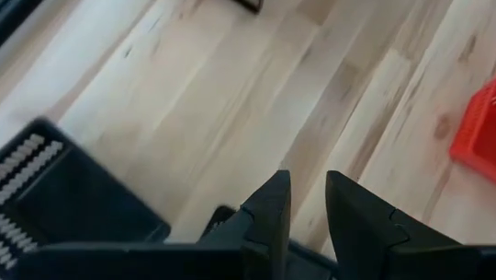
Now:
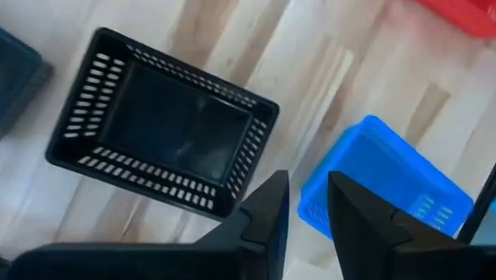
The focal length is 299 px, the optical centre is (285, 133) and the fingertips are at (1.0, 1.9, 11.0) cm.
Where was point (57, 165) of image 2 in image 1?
out of view
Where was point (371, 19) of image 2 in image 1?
[434, 184]
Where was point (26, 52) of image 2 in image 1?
[151, 215]
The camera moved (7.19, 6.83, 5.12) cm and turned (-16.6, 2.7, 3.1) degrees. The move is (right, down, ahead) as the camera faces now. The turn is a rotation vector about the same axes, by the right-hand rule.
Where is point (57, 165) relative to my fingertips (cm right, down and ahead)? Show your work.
Same point in image 1: out of view, so can't triangulate
Depth by eye ≈ 22.4 cm
Right of the camera ≈ -17.4 cm
Down from the camera ≈ 2.4 cm
From the fingertips = (right, down, depth) - fingertips = (-17.4, 2.4, 22.4) - (1.0, 1.9, 11.0) = (-18.4, 0.5, 11.4) cm
Between the fingers? no
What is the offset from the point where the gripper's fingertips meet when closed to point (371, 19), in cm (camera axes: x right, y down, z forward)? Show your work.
Same point in image 1: (434, 184)
Lens distortion: small
With the camera's turn undone = (434, 184) rotated by (16.6, -2.7, -3.1) degrees = (416, 89)
Disparity in y = 89 - 19 = 70 px
Pixels from centre = 89 - 133 = -44 px
Depth = (focal length · move down - pixels from centre · move ahead) / disparity = (299 · 6.83 - (-44) · 5.12) / 70 = (2042.17 - (-225.28)) / 70 = 2267.45 / 70 = 32.4 cm
Right of the camera = (x - centre x) · depth / focal length = (371 - 285) · 32.4 / 299 = 9.3 cm
Down from the camera = (y - centre y) · depth / focal length = (19 - 133) · 32.4 / 299 = -12.4 cm
From the fingertips = (right, down, depth) - fingertips = (9.3, -12.4, 32.4) - (1.0, 1.9, 11.0) = (8.3, -14.3, 21.4) cm
Between the fingers? no
